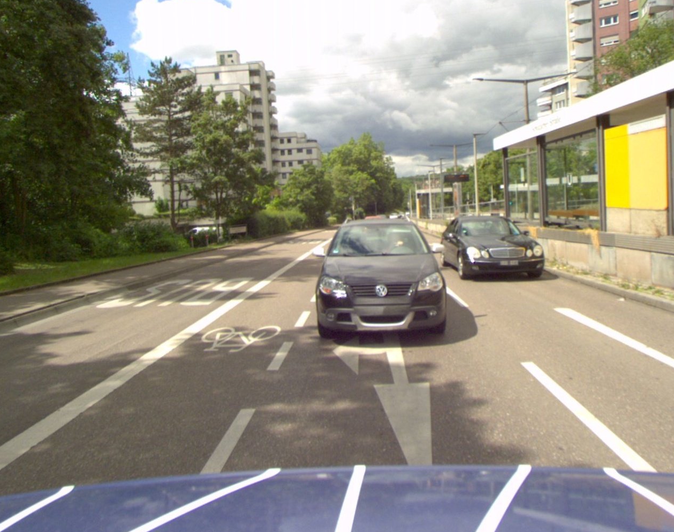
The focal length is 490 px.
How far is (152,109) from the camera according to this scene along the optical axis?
3241 cm

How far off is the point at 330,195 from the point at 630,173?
156ft

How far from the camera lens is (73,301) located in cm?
1021

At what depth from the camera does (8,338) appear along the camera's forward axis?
7.80m

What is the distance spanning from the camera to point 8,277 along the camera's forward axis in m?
14.0

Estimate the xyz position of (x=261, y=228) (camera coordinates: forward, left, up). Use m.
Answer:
(33.67, 5.05, 2.68)

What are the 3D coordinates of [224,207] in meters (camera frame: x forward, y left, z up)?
(31.31, 7.05, 3.85)

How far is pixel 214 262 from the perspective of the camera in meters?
18.2

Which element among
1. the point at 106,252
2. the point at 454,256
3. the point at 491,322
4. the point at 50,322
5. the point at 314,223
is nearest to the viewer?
the point at 491,322

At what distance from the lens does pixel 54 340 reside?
752cm

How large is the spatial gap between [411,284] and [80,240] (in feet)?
66.9

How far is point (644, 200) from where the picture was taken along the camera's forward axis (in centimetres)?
816

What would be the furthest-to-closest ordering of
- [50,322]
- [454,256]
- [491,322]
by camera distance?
[454,256], [50,322], [491,322]

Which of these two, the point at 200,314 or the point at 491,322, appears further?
the point at 200,314

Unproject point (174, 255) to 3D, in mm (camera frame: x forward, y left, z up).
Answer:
(20799, 6698, 533)

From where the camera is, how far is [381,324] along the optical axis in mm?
6018

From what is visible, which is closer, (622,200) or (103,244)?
(622,200)

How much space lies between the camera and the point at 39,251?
19261mm

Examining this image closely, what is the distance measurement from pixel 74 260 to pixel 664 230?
20177mm

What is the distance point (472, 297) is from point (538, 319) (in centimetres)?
234

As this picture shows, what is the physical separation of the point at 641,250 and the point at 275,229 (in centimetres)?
3243

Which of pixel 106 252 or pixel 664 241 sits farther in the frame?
pixel 106 252

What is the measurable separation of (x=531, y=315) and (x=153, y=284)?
9.35 m
